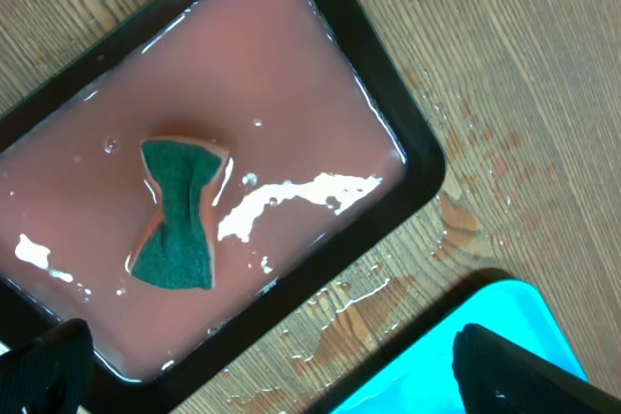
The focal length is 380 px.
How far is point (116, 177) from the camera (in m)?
0.229
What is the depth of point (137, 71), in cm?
21.9
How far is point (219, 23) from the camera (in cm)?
22.2
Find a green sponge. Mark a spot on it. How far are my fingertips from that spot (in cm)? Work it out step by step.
Where the fingertips would meet: at (270, 340), depth ≈ 9.5 cm
Green sponge: at (174, 259), depth ≈ 22.3 cm
Forward = object depth - fingertip depth = 22.3 - 9.5 = 12.8 cm
Right of the fingertips ≈ -5.9 cm
Down from the fingertips ≈ -0.3 cm
Straight-line distance = sqrt(forward^2 + right^2 + down^2) = sqrt(12.8^2 + (-5.9)^2 + (-0.3)^2) = 14.1 cm
